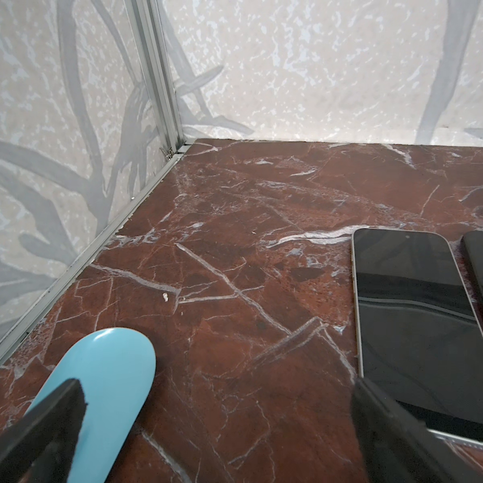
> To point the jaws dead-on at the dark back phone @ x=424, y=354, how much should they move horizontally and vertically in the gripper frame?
right 12.9 cm and down 4.6 cm
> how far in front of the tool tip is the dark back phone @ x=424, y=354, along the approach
5.7 cm
